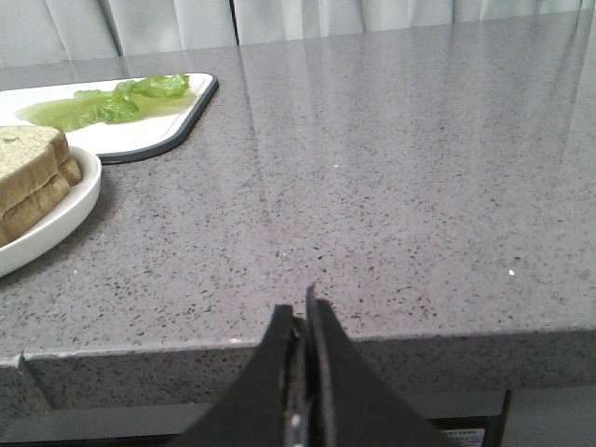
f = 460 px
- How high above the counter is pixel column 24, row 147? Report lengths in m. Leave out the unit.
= 0.040
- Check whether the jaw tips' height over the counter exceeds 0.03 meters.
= yes
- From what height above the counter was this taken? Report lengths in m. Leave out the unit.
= 0.150
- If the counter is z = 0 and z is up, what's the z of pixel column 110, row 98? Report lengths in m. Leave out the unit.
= 0.022
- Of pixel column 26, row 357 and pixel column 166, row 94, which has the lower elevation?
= pixel column 26, row 357
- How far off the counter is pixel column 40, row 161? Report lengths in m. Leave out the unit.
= 0.037
